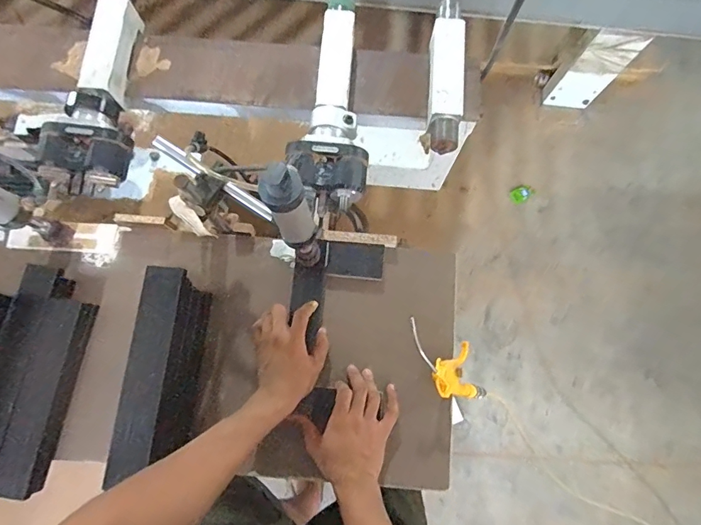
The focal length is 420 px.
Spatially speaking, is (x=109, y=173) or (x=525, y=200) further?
(x=525, y=200)

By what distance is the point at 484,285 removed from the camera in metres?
1.561

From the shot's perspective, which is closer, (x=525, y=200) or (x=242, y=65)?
(x=242, y=65)

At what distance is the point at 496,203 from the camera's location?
165.0cm

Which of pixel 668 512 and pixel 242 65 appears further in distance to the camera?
pixel 668 512

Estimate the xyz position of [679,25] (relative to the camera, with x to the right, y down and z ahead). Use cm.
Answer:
(99.2, -71.5, 126.5)

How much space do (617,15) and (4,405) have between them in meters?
1.775

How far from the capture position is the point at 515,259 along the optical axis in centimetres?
157.7

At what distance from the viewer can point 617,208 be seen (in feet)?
5.374

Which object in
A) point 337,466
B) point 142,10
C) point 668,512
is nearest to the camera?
point 337,466

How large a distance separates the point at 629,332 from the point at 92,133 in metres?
1.736

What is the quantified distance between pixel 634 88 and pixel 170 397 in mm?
1872

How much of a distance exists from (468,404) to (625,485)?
576mm

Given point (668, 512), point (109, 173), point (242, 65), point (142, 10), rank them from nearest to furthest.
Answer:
1. point (109, 173)
2. point (242, 65)
3. point (668, 512)
4. point (142, 10)

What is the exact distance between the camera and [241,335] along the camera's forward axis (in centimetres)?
71.1

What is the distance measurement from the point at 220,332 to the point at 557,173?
1.535m

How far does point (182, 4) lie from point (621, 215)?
77.61 inches

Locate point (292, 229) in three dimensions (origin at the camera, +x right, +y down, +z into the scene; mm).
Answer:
(-78, -44, 568)

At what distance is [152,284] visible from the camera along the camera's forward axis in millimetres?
585

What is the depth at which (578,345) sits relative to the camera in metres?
1.528

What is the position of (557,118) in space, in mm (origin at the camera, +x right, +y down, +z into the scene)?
(841, -583, 1704)

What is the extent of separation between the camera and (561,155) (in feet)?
5.673

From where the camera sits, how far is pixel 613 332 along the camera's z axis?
1.521 metres
